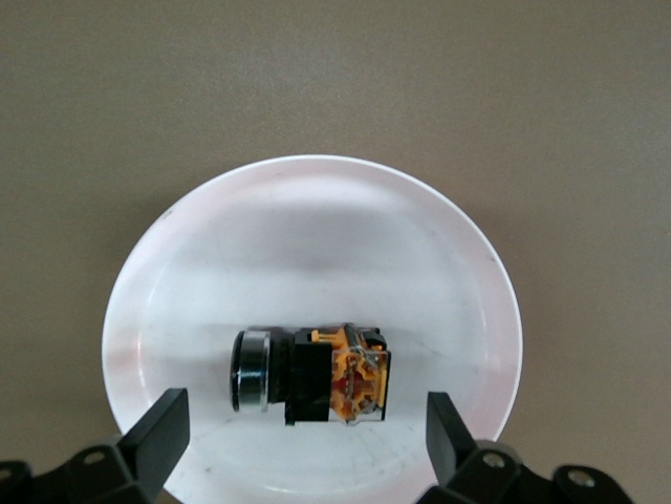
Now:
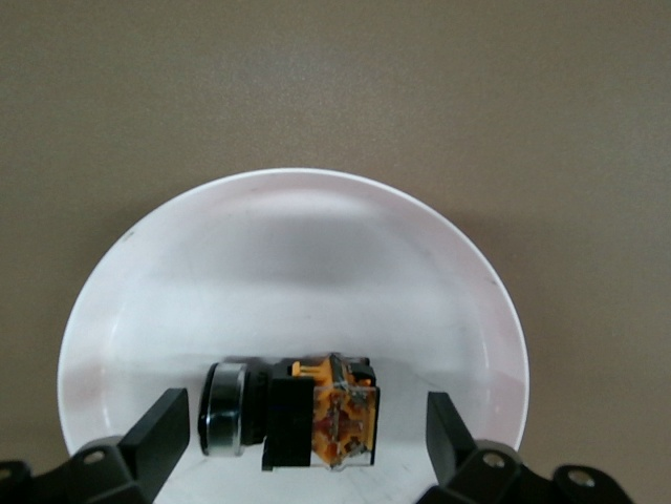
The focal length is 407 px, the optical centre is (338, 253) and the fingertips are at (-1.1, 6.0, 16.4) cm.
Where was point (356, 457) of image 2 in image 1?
[369, 413]
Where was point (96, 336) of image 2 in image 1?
[135, 306]
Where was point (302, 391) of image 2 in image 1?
[321, 355]
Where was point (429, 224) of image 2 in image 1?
[436, 207]
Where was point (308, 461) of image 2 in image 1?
[327, 416]
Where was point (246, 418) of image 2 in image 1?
[272, 378]
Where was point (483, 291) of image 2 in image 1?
[483, 267]
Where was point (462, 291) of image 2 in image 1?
[464, 268]
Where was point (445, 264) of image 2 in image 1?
[449, 243]
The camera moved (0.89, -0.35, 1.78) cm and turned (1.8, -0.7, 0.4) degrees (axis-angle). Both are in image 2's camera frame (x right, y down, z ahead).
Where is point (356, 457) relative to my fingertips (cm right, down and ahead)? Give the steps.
In image 1: (369, 413)
Lens distortion: small
Corrected for the turn = (369, 413) rotated by (-1.8, 0.7, -0.4) degrees = (376, 428)
Parallax in y = 428 - 457 = -29 px
Pixels from centre = 428 - 253 = 175 px
Depth = (focal length * move down - pixels from centre * move ahead) / parallax = (407 * (-0.35) - 175 * 1.78) / (-29) = (-142.45 - 311.5) / (-29) = -453.95 / (-29) = 15.7 cm
Right of the camera = (x - centre x) * depth / focal length = (356 - 338) * 15.7 / 407 = 0.7 cm
Down from the camera = (y - centre y) * depth / focal length = (457 - 253) * 15.7 / 407 = 7.9 cm
Offset = (right, down, depth) - fingertips = (0.7, 7.9, 15.7) - (-1.1, 6.0, 16.4) = (1.8, 1.9, -0.7) cm
Between the fingers? no
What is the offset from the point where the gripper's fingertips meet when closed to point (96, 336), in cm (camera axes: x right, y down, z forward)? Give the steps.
In image 1: (135, 306)
Lens distortion: small
Corrected for the turn = (135, 306) rotated by (-1.8, 0.7, -0.4) degrees = (141, 320)
Parallax in x = 141 - 96 = 45 px
Pixels from centre = 141 - 338 = -197 px
Depth = (focal length * move right - pixels from centre * move ahead) / parallax = (407 * 0.89 - (-197) * 1.78) / 45 = (362.23 - (-350.66)) / 45 = 712.89 / 45 = 15.8 cm
Right of the camera = (x - centre x) * depth / focal length = (96 - 338) * 15.8 / 407 = -9.4 cm
Down from the camera = (y - centre y) * depth / focal length = (336 - 253) * 15.8 / 407 = 3.2 cm
Offset = (right, down, depth) - fingertips = (-9.4, 3.2, 15.8) - (-1.1, 6.0, 16.4) = (-8.3, -2.8, -0.6) cm
Between the fingers? no
